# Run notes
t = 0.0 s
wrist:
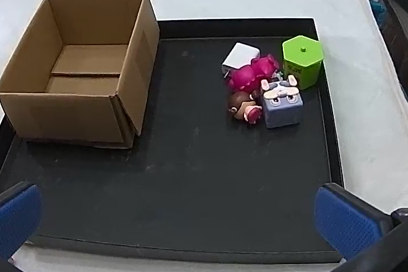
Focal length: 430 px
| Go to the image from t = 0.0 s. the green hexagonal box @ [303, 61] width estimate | 51 mm |
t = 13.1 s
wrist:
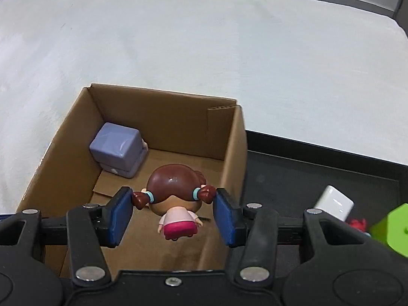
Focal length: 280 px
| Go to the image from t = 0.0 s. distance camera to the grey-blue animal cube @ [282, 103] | 475 mm |
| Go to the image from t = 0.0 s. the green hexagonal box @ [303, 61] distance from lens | 505 mm |
